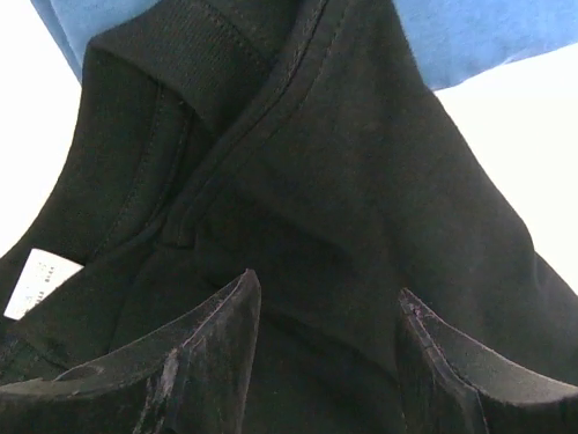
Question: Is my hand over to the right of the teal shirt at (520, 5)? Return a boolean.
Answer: False

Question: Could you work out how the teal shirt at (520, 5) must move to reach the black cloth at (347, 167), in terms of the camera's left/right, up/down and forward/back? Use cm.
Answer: 5.7 centimetres to the left; 5.5 centimetres down; 1.0 centimetres back.

